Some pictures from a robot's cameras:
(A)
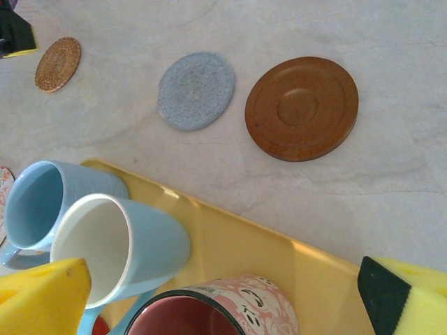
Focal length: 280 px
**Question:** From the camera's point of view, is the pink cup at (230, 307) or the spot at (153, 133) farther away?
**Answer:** spot at (153, 133)

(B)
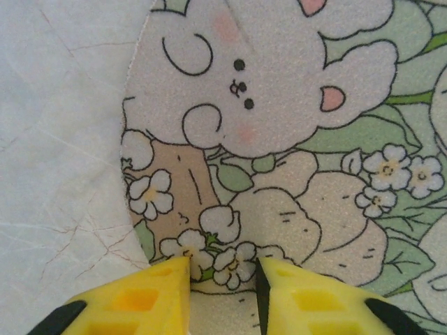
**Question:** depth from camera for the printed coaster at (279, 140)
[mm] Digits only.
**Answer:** 85

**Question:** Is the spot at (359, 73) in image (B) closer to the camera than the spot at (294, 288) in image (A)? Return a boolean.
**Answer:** true

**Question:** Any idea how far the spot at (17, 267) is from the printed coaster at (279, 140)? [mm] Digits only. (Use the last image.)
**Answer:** 101

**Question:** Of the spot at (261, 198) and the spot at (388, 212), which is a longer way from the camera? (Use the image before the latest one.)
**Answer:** spot at (261, 198)

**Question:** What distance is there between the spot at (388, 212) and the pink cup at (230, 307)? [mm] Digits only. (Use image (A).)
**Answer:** 159

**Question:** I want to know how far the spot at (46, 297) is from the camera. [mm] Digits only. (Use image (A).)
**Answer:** 72

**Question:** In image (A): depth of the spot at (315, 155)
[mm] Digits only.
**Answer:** 252

